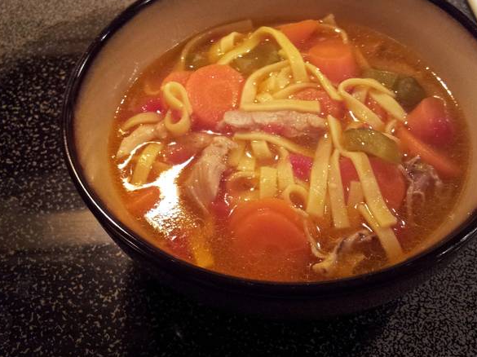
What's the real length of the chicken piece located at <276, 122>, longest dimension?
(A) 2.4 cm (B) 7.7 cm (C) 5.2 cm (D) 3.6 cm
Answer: (D)
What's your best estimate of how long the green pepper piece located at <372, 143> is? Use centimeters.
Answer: 2.1 cm
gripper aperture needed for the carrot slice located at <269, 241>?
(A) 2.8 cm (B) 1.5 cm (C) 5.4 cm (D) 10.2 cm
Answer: (A)
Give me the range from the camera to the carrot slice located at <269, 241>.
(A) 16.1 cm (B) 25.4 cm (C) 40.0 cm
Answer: (B)
